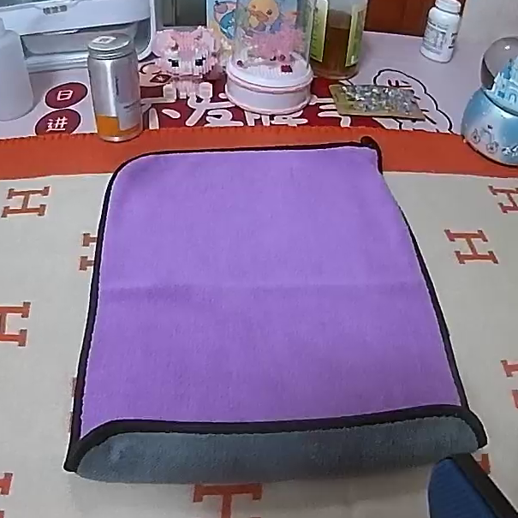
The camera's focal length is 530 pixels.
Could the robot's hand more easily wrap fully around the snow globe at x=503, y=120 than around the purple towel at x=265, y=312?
yes
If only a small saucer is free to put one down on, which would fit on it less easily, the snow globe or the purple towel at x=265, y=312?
the purple towel
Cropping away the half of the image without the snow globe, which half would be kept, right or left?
right
